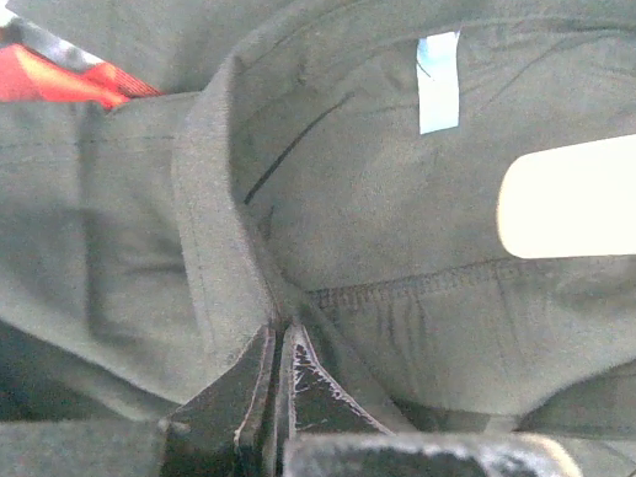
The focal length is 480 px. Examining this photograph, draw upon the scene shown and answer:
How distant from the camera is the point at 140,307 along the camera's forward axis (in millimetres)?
183

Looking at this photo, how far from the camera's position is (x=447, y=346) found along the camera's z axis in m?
0.180

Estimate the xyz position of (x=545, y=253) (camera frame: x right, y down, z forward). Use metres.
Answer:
(0.088, 0.006, 0.185)

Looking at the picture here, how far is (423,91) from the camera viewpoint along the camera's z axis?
19.1cm

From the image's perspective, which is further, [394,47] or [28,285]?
[394,47]

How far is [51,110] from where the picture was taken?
0.174 meters

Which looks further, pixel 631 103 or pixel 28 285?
pixel 631 103

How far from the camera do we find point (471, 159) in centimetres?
19.2

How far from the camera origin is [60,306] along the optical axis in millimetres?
169

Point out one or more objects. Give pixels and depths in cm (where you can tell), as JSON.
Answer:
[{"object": "hanger", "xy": [598, 191]}, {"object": "shirt", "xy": [378, 201], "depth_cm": 19.1}]

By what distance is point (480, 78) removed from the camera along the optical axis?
7.46 inches

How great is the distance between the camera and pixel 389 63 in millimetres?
188

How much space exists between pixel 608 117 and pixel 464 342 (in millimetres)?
105

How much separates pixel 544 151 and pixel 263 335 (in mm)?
135

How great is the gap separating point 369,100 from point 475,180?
0.173ft

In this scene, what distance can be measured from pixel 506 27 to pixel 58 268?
7.49 inches

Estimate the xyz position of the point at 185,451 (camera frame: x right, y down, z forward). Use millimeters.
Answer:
(-11, 17, 38)
